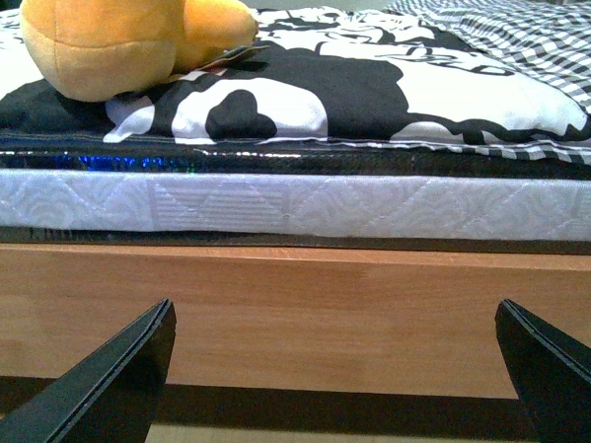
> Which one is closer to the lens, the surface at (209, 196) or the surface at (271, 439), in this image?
the surface at (209, 196)
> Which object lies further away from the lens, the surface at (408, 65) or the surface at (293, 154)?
the surface at (408, 65)
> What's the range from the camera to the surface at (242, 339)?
35.5 cm
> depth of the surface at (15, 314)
35.7 cm
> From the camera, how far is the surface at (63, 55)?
26.3 cm
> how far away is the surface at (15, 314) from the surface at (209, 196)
22.1 cm
